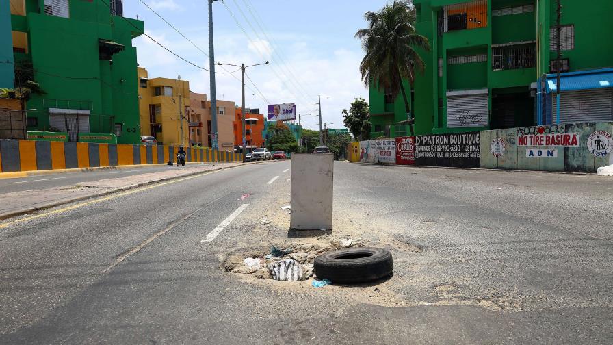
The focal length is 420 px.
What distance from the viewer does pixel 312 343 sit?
296cm

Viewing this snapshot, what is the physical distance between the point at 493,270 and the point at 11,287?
4.85 m

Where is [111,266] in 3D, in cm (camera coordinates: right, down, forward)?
(-219, 106, 476)

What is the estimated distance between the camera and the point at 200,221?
24.2 ft

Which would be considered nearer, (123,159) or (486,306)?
(486,306)

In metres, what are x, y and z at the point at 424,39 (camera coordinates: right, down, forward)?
(10.13, -11.42, 36.41)

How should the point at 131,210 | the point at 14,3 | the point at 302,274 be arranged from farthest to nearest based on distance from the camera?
the point at 14,3 → the point at 131,210 → the point at 302,274

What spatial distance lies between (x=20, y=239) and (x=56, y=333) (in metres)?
3.64

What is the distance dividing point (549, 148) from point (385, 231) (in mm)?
15484

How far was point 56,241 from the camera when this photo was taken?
5.92 meters

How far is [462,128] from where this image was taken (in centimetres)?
3219

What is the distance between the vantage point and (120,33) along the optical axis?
48875 mm

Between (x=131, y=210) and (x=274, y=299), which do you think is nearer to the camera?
(x=274, y=299)

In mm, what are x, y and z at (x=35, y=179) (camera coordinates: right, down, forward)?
(-10574, 281, 16578)

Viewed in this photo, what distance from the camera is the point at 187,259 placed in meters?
5.01

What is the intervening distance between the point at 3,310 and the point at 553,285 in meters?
4.89

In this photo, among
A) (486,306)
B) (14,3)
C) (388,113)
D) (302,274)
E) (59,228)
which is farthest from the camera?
(388,113)

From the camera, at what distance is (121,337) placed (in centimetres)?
307

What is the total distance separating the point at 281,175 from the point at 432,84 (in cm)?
2579

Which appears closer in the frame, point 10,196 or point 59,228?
point 59,228

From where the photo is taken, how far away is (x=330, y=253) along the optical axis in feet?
15.6

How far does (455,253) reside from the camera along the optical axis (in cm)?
516

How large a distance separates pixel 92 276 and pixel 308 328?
2.56 m
